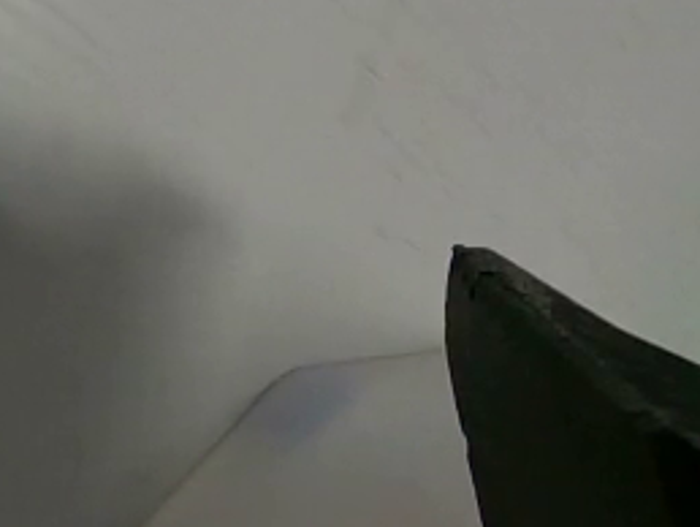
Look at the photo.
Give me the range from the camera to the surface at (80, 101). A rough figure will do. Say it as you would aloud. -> sixteen centimetres
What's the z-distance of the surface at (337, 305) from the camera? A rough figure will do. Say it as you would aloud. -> twenty-two centimetres
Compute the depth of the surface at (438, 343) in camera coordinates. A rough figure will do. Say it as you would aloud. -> twenty-five centimetres
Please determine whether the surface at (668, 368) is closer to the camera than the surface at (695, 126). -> yes
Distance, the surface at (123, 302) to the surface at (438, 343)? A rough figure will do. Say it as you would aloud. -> nine centimetres
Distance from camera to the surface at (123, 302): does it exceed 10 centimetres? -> yes
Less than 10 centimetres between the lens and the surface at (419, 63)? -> no
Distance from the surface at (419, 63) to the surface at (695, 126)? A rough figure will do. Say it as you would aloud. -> eleven centimetres
